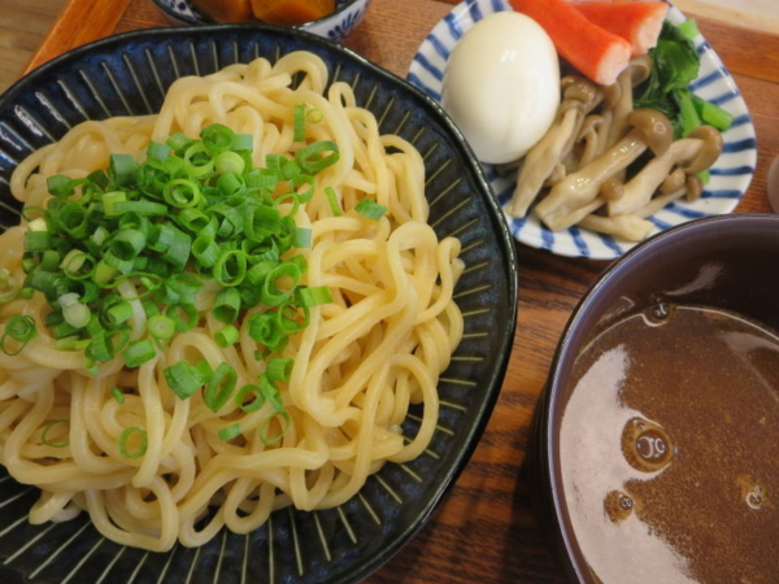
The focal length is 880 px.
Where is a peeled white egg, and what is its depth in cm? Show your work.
Position in the image: (503, 86)
Opposite edges: (496, 162), (509, 12)
Size in pixels = √((509 - 496)² + (162 - 12)²) = 151 px
Real size ≈ 5.2 cm
Depth = focal length × real size / size in pixels = 880 × 5.2 / 151 = 30.3 cm
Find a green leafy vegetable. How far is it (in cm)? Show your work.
Position in the image: (677, 83)
Opposite edges: (664, 24), (691, 130)
Size in pixels = √((691 - 664)² + (130 - 24)²) = 109 px
Real size ≈ 4.1 cm
Depth = focal length × real size / size in pixels = 880 × 4.1 / 109 = 33.1 cm
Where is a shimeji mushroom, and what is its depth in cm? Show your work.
Position in the image: (555, 142)
Opposite edges: (512, 216), (588, 81)
Size in pixels = √((588 - 512)² + (216 - 81)²) = 155 px
Real size ≈ 5.4 cm
Depth = focal length × real size / size in pixels = 880 × 5.4 / 155 = 30.7 cm
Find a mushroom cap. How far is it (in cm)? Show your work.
Position in the image: (705, 151)
Opposite edges: (693, 173), (713, 127)
Size in pixels = √((713 - 693)² + (173 - 127)²) = 50 px
Real size ≈ 1.7 cm
Depth = focal length × real size / size in pixels = 880 × 1.7 / 50 = 29.9 cm
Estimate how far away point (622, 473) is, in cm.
22.2
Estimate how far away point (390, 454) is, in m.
0.236
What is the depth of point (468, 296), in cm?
25.5
